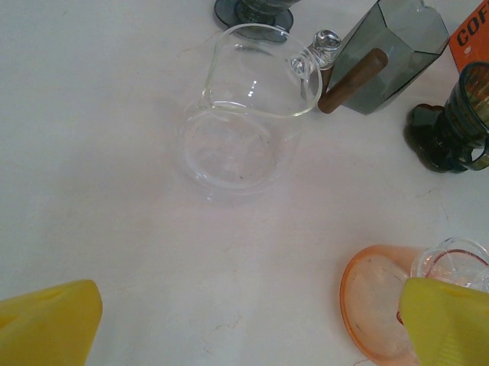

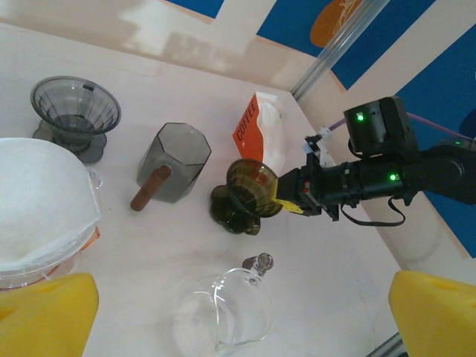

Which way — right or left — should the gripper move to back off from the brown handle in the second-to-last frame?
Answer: left
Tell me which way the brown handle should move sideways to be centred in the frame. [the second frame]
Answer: right
